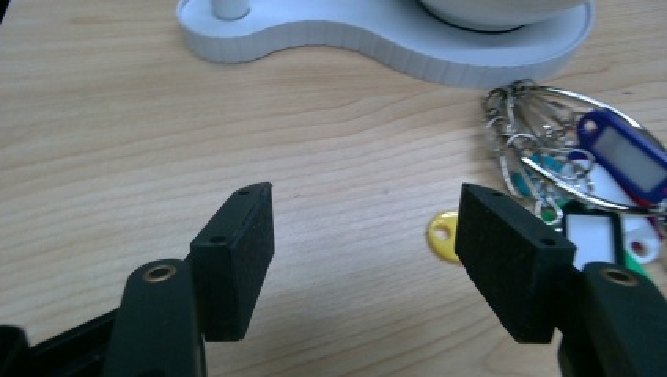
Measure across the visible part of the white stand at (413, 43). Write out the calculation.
True size: about 21.8 cm
Endpoints: (186, 41), (579, 45)
Size in pixels = sqrt((579 - 186)^2 + (45 - 41)^2) = 393 px
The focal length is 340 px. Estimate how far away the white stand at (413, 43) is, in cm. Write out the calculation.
Depth = focal length * true size / size in pixels = 340 * 21.8 / 393 = 18.9 cm
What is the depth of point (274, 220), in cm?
14.1
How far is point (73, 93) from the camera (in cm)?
17.0
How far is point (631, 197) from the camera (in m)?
0.139
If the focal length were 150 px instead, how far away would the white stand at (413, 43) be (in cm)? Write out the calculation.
Depth = focal length * true size / size in pixels = 150 * 21.8 / 393 = 8.3 cm
